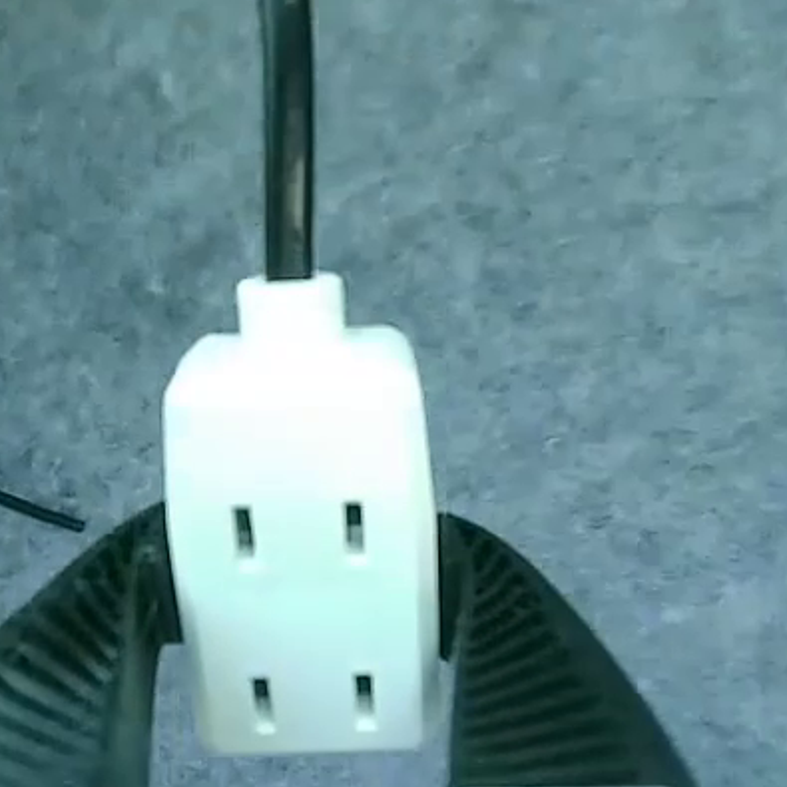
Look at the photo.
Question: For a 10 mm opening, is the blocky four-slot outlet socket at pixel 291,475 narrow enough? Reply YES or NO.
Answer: NO.

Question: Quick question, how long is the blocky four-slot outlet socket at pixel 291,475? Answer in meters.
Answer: 0.061 m.

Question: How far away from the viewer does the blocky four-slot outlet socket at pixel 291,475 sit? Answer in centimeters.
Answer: 10.9 cm.

